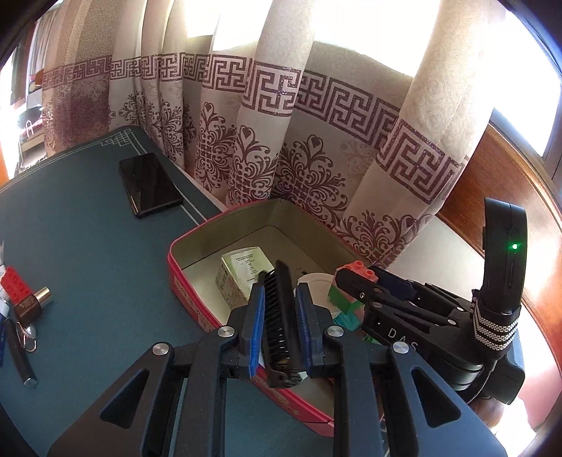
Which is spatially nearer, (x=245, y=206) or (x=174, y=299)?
(x=174, y=299)

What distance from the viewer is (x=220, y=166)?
0.304 m

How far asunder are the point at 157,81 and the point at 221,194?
0.821ft

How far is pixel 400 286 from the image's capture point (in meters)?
0.165

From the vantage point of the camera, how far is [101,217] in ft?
0.759

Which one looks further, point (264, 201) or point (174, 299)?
point (264, 201)

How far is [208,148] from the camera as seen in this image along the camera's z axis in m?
0.286

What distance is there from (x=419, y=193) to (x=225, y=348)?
0.190m

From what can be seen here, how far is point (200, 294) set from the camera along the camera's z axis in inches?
8.31

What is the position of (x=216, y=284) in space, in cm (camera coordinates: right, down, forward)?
(-6.8, 5.4, 22.7)

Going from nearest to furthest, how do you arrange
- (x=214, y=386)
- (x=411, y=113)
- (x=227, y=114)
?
(x=214, y=386) → (x=411, y=113) → (x=227, y=114)

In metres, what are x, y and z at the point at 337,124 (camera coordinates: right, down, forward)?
(0.061, -0.113, 0.194)

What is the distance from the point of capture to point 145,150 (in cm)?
36.3

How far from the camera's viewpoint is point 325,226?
0.892ft

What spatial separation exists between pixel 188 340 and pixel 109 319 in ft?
0.291

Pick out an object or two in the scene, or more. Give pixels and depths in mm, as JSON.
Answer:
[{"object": "red tin", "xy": [197, 299], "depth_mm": 150}]

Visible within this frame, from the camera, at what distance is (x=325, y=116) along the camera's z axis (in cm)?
19.8

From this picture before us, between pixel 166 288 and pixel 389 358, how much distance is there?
0.715 ft
